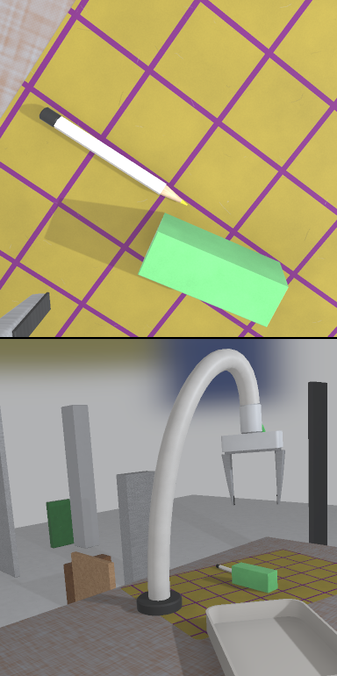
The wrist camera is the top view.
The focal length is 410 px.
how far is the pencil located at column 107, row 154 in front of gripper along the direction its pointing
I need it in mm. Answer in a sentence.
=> Only counting the approach direction, the pencil located at column 107, row 154 is forward of the fingertip plane by 158mm.
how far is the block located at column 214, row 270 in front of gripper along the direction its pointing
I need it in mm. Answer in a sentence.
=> Only counting the approach direction, the block located at column 214, row 270 is forward of the fingertip plane by 129mm.
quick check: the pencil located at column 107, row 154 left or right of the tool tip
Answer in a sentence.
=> With the gripper as reference, the pencil located at column 107, row 154 sits to the left.
